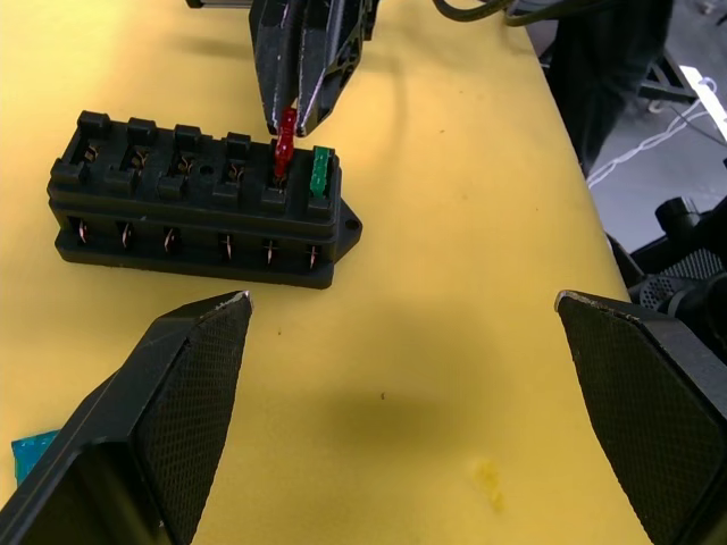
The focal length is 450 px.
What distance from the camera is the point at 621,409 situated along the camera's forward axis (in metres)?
0.079

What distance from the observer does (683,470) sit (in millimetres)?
63

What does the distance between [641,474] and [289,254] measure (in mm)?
121

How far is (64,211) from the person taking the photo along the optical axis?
0.143m

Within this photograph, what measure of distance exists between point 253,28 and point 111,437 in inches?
5.35

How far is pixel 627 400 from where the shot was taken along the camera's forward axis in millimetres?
77

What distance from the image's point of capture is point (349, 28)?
14.6 centimetres

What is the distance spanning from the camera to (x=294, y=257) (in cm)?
16.3

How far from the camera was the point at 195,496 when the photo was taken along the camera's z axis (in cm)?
7.3

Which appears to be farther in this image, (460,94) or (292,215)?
(460,94)

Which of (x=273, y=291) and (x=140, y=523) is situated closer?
(x=140, y=523)

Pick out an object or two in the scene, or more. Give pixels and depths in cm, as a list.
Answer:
- red fuse [284,134]: 14.1 cm
- seated green fuse [323,172]: 15.0 cm

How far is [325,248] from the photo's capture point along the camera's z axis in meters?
0.157

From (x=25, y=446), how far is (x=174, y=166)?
92mm

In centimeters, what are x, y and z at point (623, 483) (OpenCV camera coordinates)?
(4.5, 3.7, 7.8)

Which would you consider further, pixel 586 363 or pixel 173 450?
pixel 586 363

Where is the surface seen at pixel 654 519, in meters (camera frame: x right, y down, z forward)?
(0.045, 0.039, 0.069)

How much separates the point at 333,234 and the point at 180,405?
0.307 ft
